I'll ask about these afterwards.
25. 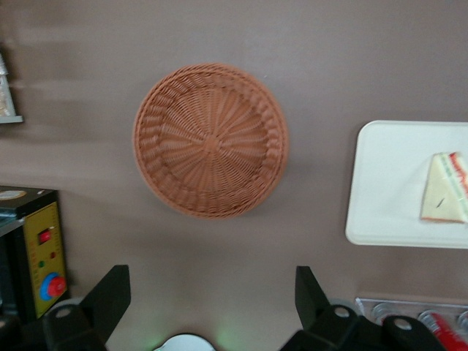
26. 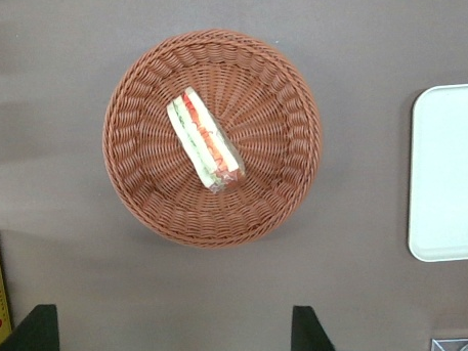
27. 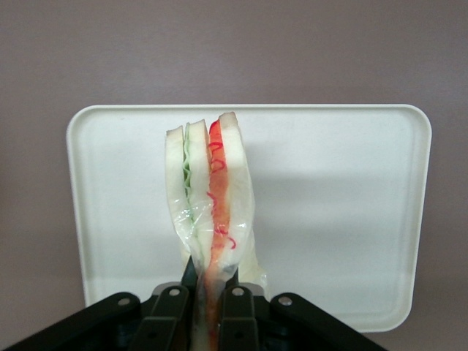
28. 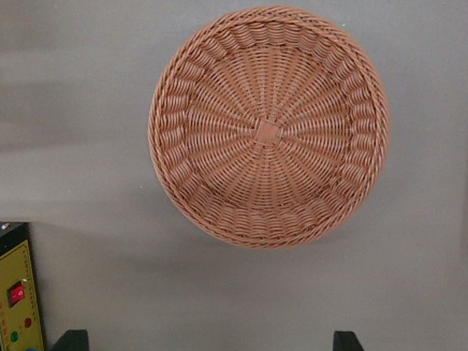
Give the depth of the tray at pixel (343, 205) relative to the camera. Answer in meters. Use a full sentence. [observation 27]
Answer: Seen from the camera, the tray at pixel (343, 205) lies at a depth of 0.320 m.
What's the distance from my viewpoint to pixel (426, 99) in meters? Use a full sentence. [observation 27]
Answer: From the lens, pixel (426, 99) is about 0.304 m away.
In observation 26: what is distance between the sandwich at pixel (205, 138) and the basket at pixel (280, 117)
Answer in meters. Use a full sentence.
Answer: The distance of the sandwich at pixel (205, 138) from the basket at pixel (280, 117) is about 0.136 m.
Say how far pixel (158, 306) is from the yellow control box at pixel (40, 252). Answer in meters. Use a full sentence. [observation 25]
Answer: The direct distance between pixel (158, 306) and the yellow control box at pixel (40, 252) works out to 0.291 m.
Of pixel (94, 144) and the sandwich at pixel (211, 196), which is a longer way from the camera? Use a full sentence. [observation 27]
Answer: Looking at pixel (94, 144) and the sandwich at pixel (211, 196), the one further back is pixel (94, 144).
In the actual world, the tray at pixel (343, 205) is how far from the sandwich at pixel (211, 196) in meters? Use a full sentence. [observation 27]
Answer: The distance separating the tray at pixel (343, 205) and the sandwich at pixel (211, 196) is roughly 0.216 m.
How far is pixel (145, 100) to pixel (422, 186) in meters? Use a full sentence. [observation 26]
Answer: Measured in 3D, the distance from pixel (145, 100) to pixel (422, 186) is 0.428 m.
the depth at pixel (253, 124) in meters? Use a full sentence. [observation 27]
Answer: Pixel (253, 124) lies at roughly 0.301 m from the camera.
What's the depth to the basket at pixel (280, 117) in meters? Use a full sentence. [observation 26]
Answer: Looking through the camera, the basket at pixel (280, 117) is about 0.572 m away.
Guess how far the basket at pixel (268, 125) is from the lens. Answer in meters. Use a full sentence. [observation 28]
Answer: The basket at pixel (268, 125) appears at a camera distance of 0.551 m.
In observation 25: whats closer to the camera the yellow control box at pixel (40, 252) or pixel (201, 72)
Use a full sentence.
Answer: Comparing the yellow control box at pixel (40, 252) and pixel (201, 72), the smaller distance from the camera belongs to pixel (201, 72).
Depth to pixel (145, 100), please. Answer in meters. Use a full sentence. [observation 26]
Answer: The distance between the lens and pixel (145, 100) is 0.558 m.
